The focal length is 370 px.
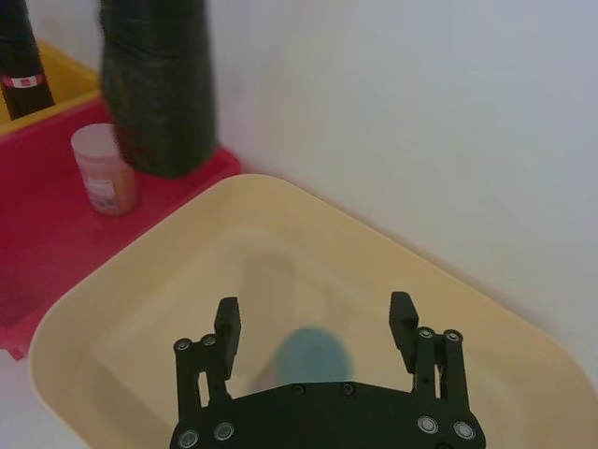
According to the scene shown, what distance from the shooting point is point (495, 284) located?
0.317m

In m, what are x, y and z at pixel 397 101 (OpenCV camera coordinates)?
(0.073, -0.092, 0.274)

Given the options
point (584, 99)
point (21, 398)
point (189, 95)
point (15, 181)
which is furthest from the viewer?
point (15, 181)

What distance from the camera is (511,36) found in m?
0.217

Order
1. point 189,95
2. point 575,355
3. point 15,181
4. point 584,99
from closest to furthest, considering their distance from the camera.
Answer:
point 189,95, point 584,99, point 575,355, point 15,181

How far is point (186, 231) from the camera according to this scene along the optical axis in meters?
0.323

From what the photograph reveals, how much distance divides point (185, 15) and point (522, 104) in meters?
0.206

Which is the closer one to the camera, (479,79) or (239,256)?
(479,79)

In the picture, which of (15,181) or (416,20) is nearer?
(416,20)

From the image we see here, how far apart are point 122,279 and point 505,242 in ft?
0.981

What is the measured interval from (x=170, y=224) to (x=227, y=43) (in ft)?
0.547

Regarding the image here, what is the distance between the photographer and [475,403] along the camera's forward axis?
323mm

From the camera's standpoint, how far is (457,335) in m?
0.148

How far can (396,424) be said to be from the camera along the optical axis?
100 mm

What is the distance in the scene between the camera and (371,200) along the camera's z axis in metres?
0.338

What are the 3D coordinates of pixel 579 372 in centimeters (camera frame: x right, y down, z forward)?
(21.8, 11.6, 28.3)

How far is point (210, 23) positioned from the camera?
318 mm

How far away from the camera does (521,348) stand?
0.307 meters

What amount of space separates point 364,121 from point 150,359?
0.260 meters

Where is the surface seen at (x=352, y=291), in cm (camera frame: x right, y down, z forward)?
(5.3, 6.8, 37.1)

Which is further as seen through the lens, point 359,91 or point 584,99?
point 359,91

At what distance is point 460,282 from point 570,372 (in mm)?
106
